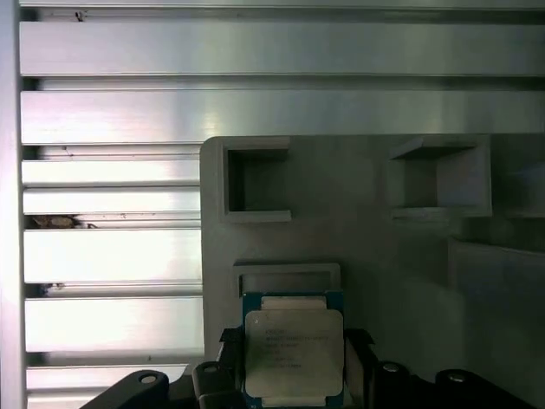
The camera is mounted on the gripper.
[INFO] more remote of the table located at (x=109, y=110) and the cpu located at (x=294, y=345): The table
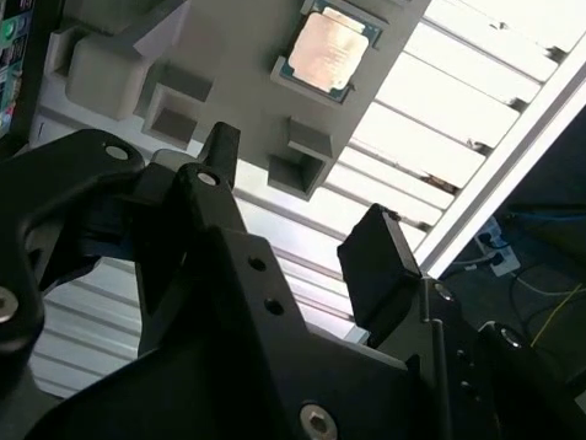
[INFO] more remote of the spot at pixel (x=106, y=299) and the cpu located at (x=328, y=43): The spot at pixel (x=106, y=299)
